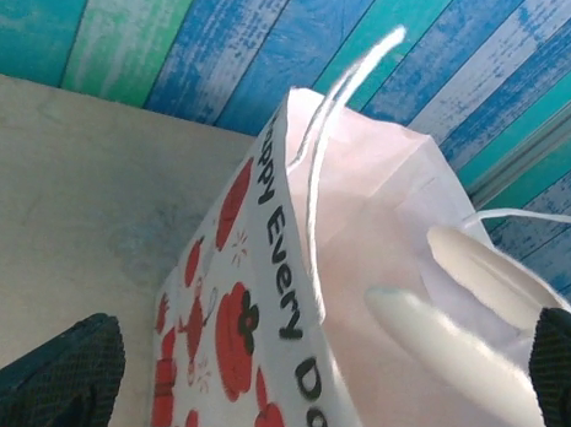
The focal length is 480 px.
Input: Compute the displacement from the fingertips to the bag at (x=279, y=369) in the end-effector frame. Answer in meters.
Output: left: 0.020, down: 0.092, forward: 0.070
